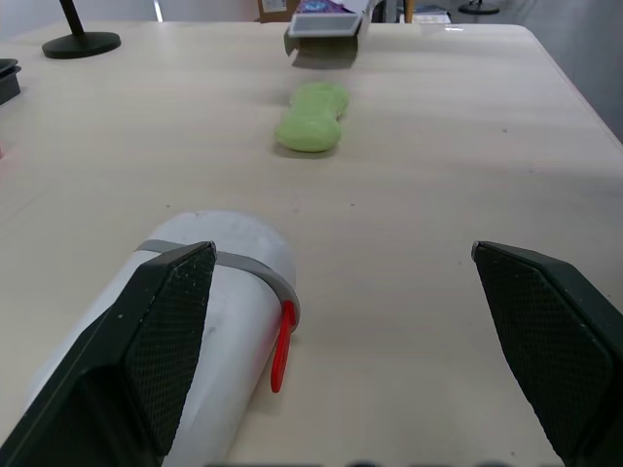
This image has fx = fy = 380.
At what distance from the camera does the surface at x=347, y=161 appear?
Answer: 27.6 cm
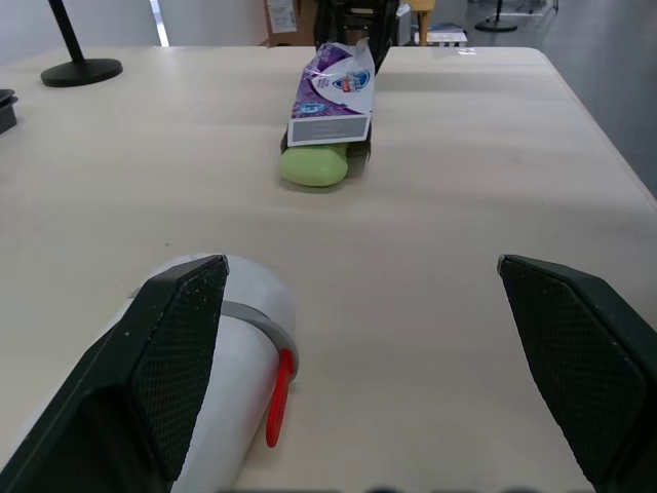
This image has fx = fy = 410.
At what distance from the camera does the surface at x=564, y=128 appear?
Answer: 35.9 cm
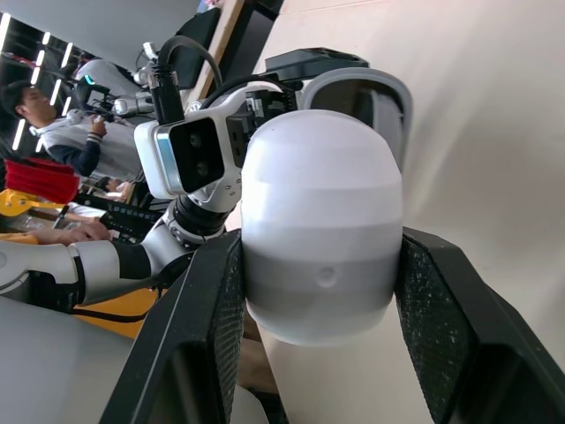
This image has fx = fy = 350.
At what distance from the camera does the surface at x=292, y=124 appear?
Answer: 9.1 cm
